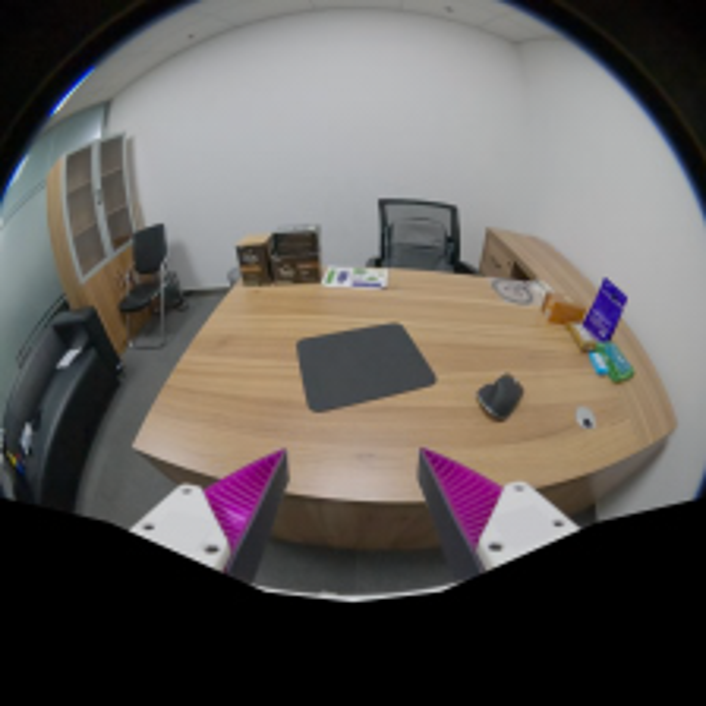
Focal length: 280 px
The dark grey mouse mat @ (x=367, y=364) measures 24.8 cm across.
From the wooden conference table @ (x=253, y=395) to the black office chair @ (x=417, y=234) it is 105.1 cm.
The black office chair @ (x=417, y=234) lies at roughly 118.7 cm from the camera.
